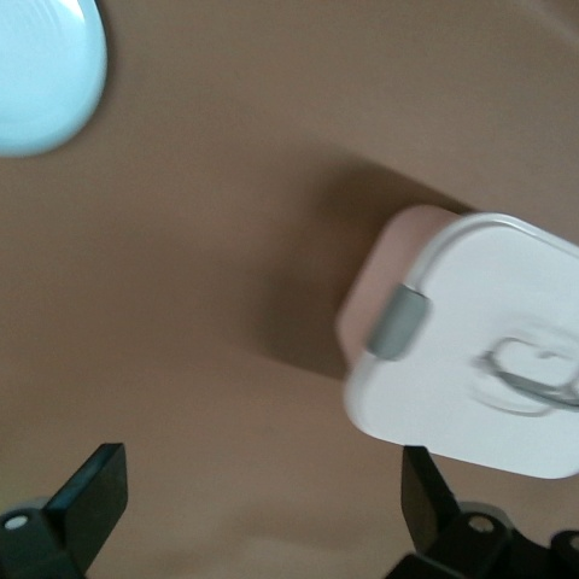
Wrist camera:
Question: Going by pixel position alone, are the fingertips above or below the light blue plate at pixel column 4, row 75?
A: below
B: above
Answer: A: below

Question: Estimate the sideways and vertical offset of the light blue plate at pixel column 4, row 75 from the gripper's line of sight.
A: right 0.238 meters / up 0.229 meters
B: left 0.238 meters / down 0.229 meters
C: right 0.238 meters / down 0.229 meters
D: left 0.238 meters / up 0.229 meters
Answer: D: left 0.238 meters / up 0.229 meters

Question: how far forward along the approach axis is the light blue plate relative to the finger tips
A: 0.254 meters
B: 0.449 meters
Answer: A: 0.254 meters

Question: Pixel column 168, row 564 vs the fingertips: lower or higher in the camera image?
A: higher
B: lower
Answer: B: lower

